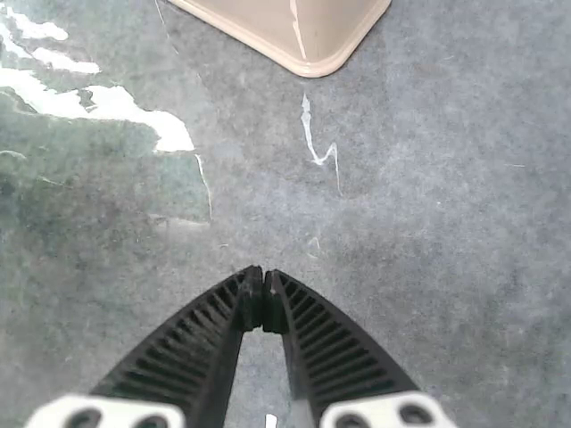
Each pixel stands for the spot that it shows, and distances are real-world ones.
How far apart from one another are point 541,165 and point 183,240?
0.544 feet

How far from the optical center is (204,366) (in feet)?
0.283

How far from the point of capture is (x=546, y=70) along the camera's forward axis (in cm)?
19.0

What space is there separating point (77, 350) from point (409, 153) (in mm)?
178

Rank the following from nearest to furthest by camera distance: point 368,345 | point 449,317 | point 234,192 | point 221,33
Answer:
point 368,345 < point 449,317 < point 234,192 < point 221,33

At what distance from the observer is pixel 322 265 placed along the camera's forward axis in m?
0.179

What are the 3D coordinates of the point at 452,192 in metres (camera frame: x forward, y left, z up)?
(0.180, -0.071, 0.010)

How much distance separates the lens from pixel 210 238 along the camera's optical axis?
7.51 inches

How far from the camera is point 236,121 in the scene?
207 mm

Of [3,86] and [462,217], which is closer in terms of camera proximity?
[462,217]

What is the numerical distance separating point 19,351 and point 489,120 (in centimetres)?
24.4

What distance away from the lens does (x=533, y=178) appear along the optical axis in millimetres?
177

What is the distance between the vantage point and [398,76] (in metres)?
0.201

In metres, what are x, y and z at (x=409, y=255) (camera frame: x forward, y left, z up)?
(0.175, -0.050, -0.018)

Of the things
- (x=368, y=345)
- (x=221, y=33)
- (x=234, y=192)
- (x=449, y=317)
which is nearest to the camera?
(x=368, y=345)

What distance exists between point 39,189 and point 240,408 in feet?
0.498

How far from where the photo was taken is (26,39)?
244mm

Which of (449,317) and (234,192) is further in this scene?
(234,192)

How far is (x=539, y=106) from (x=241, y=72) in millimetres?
146

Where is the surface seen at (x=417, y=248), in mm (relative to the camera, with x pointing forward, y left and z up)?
(175, -54, -15)

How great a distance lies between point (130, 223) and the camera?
0.652 ft

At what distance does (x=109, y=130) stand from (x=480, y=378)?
21.2 centimetres

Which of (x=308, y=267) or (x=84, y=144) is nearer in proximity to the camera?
(x=308, y=267)
